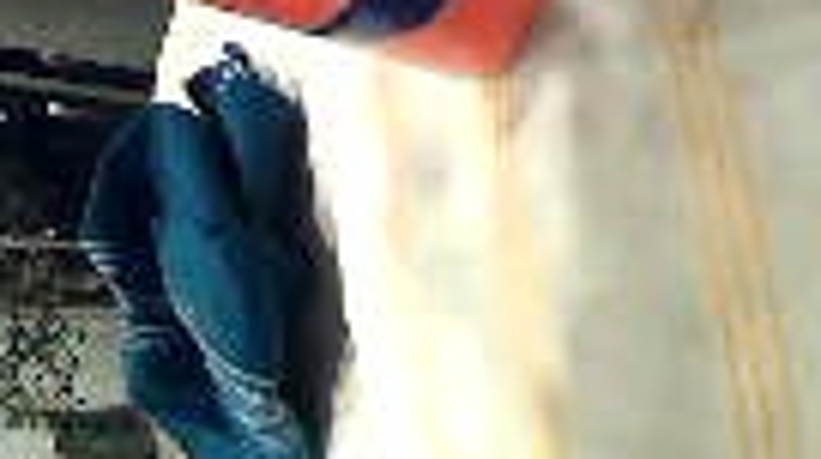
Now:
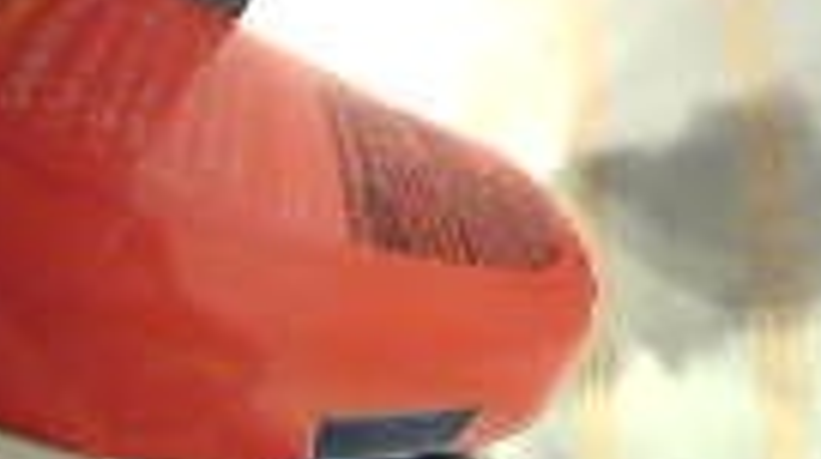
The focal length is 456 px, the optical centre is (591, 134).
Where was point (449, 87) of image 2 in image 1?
out of view
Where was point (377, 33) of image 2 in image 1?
out of view
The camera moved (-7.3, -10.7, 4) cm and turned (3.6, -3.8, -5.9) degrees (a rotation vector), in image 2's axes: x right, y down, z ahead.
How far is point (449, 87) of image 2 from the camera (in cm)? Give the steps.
In image 1: out of view, so can't triangulate
Estimated depth ≈ 23.7 cm
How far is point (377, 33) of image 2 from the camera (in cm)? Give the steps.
In image 1: out of view, so can't triangulate
Estimated depth ≈ 30.8 cm
